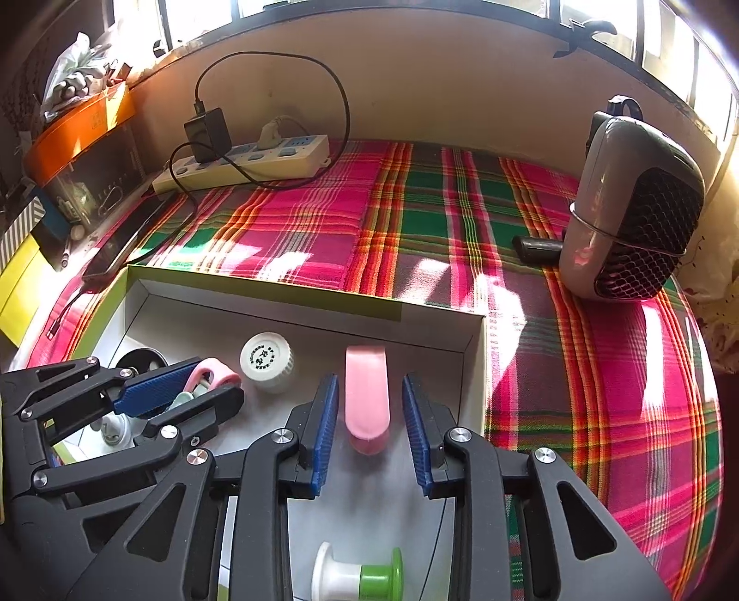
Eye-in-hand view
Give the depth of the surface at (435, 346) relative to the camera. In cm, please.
Maybe 14.3 cm.
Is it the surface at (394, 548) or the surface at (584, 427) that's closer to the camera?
Looks like the surface at (394, 548).
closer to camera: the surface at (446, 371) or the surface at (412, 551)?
Closer: the surface at (412, 551)
